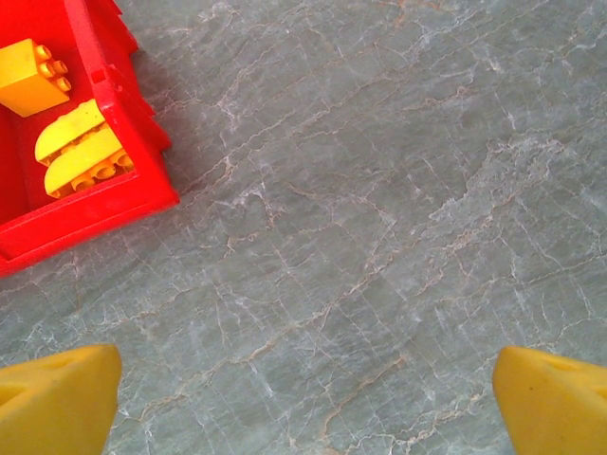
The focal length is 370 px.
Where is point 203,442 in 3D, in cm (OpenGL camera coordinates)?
(-6.1, -12.7, -21.4)

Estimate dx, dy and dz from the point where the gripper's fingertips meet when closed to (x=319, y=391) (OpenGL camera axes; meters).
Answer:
(0.006, -0.062, -0.121)

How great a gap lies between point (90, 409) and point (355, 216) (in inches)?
7.08

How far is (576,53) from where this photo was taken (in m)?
0.247

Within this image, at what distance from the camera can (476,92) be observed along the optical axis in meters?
0.248

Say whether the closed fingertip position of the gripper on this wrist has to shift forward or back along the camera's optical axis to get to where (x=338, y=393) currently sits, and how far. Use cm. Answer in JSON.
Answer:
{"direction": "forward", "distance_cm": 11.9}

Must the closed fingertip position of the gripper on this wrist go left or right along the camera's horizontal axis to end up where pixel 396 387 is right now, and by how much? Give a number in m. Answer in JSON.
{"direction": "right", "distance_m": 0.051}

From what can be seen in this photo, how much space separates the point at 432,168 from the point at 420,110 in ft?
0.138

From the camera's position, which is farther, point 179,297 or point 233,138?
point 233,138

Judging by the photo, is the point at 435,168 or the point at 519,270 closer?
the point at 519,270

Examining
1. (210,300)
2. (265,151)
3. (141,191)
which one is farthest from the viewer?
(265,151)

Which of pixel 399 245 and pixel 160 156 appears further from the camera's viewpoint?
pixel 160 156

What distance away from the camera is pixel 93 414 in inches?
3.24

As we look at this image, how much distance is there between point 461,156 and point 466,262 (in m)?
0.068

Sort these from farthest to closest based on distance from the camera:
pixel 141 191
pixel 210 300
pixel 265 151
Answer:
pixel 265 151 > pixel 210 300 > pixel 141 191

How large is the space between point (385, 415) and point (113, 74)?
238 millimetres

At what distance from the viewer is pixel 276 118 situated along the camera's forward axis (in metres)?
0.259

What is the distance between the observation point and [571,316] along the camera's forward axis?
0.685 feet

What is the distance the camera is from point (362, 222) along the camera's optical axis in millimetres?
235

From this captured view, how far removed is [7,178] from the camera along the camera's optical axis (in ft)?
0.818

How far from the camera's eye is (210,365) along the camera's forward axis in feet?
0.736

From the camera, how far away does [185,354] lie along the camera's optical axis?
8.95 inches

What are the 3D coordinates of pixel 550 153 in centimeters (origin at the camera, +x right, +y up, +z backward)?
(15.4, 4.5, -23.3)

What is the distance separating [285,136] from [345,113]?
45 millimetres

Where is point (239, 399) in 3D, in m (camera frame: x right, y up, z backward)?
(-0.040, -0.103, -0.218)

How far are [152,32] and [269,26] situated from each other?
94 mm

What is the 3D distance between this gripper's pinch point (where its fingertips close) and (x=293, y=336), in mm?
134
